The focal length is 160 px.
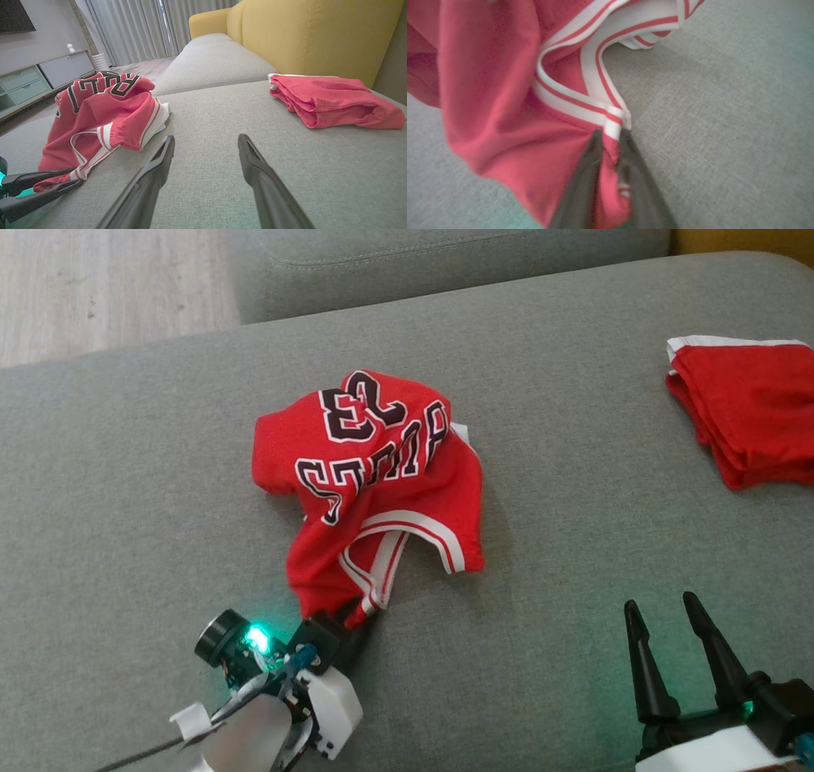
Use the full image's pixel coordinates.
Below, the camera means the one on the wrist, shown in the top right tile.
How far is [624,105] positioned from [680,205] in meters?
0.064

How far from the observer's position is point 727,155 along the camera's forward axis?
0.289 feet

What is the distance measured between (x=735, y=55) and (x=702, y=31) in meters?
0.042

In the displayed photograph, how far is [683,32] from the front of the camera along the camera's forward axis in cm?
15.2

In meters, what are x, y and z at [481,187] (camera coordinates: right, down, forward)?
(-0.075, 0.039, 0.087)

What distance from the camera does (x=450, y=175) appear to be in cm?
9.3

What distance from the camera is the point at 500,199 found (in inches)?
3.26

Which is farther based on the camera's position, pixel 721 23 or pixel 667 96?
pixel 721 23

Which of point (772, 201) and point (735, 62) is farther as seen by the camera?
point (735, 62)

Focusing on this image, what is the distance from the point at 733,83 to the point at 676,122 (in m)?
0.060

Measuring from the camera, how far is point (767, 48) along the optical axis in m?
0.136

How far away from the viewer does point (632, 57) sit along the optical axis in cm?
13.6

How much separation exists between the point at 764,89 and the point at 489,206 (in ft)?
0.645

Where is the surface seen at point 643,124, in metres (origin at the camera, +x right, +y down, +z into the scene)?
(0.021, 0.002, 0.100)

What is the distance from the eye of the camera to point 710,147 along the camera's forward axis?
91 millimetres

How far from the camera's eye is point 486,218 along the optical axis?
78 millimetres

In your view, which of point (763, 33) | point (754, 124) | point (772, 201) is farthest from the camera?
point (763, 33)

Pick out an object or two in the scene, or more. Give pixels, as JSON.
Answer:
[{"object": "garment", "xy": [502, 95]}]
